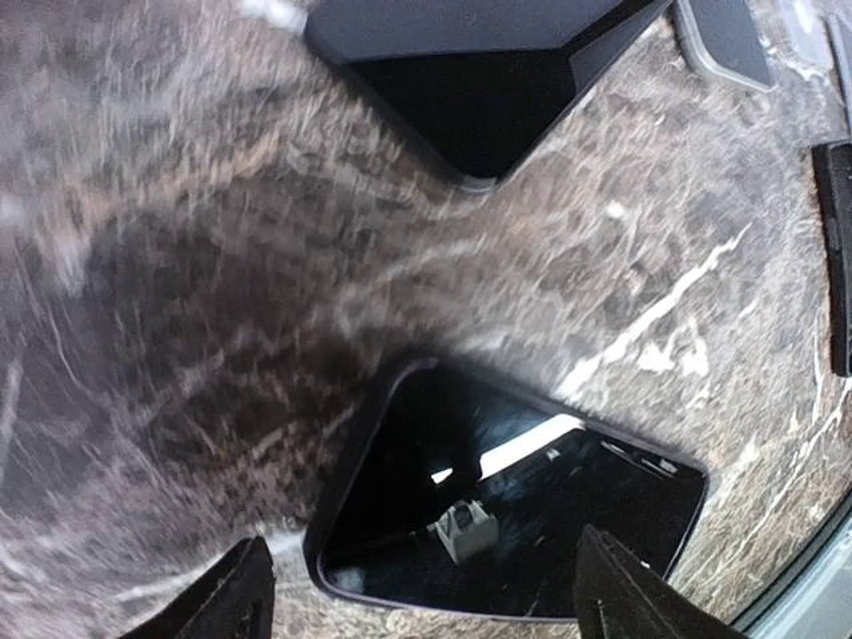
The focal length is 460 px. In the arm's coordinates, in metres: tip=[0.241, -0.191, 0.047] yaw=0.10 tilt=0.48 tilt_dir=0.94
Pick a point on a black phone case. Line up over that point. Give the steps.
Black phone case: pixel (365, 422)
Where the gripper would land: (392, 512)
Gap right in the picture ≈ -0.005 m
Gap up in the picture ≈ 0.026 m
Picture right, in the arm's axes = (cos(yaw), sin(yaw)) = (cos(0.10), sin(0.10)) = (0.995, 0.100)
Picture up, in the arm's axes = (-sin(yaw), cos(yaw)) = (-0.100, 0.995)
Move = gap right · picture right + gap up · picture up = -0.005 · (0.995, 0.100) + 0.026 · (-0.100, 0.995) = (-0.008, 0.025) m
Target = tip + move = (0.241, -0.191) + (-0.008, 0.025) = (0.233, -0.166) m
Distance to move = √((-0.008)² + 0.025²) = 0.026 m
Lined up before the move (within 0.02 m)? 0.026 ≥ 0.02, so no
